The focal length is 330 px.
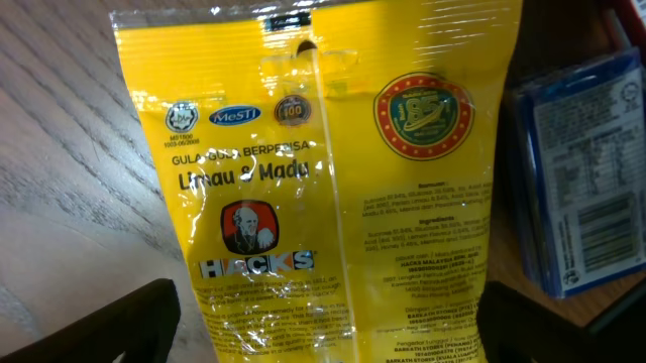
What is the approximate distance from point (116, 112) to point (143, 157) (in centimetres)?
1.7

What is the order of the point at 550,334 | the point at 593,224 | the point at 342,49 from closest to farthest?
the point at 550,334
the point at 342,49
the point at 593,224

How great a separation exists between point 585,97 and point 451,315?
0.076 metres

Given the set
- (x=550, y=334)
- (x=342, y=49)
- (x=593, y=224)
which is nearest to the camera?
(x=550, y=334)

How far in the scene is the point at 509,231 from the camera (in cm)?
12.9

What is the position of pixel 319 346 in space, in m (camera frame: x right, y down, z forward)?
(-0.002, 0.049, 0.097)

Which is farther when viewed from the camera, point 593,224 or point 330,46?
point 593,224

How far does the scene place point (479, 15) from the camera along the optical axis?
0.085 m

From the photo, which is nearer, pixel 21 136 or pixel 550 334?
pixel 550 334

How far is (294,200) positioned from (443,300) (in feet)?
0.174

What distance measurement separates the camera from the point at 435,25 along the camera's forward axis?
85 millimetres

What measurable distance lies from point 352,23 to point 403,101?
0.024 metres

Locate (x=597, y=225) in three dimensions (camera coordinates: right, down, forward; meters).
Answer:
(0.090, 0.014, 0.107)

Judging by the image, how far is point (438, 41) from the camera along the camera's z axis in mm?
86

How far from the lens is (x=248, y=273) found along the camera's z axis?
94 millimetres

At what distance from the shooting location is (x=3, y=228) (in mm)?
114

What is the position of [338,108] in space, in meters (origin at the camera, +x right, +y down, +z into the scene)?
(0.004, -0.020, 0.089)

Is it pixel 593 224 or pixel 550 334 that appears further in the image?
pixel 593 224

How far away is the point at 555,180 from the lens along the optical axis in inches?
4.02

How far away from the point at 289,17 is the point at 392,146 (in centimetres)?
4.4

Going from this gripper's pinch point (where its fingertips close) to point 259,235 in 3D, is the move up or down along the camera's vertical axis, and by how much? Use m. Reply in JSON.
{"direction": "up", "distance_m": 0.019}

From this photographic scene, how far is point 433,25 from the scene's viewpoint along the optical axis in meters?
0.085

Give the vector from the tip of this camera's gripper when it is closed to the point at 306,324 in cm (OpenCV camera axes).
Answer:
(-0.5, 0.8, 0.0)

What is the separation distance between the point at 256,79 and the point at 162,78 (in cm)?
2.6

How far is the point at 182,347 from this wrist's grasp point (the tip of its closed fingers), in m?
0.076

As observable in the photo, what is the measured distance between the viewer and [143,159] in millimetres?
111

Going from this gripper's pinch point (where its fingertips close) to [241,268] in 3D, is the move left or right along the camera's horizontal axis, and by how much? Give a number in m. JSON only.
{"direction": "left", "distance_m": 0.023}
